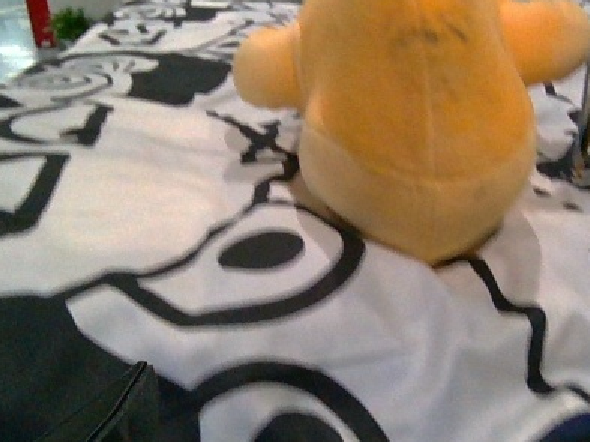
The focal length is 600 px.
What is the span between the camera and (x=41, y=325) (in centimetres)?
20.1

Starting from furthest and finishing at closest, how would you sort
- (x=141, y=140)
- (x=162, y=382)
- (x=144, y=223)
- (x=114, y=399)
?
(x=141, y=140), (x=144, y=223), (x=162, y=382), (x=114, y=399)

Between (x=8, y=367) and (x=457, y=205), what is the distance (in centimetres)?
16.2

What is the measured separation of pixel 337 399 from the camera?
0.20 meters

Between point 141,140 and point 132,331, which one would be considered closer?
point 132,331

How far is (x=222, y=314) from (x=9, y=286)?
0.07m

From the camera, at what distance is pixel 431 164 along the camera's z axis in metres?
0.22

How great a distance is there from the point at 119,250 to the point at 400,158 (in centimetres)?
11.8

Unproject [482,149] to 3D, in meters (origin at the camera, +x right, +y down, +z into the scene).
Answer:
(0.069, -0.026, 0.216)

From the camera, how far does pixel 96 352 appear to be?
0.20 meters

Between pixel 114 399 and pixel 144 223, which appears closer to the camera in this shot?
pixel 114 399

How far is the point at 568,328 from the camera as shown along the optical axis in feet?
0.70

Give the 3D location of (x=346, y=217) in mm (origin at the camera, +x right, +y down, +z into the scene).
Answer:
(22, -1, 254)

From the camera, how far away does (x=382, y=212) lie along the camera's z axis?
0.23 meters

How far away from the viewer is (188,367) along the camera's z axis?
0.20 m

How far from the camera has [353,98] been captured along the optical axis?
0.750ft

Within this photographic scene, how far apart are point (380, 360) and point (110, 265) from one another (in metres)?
0.11
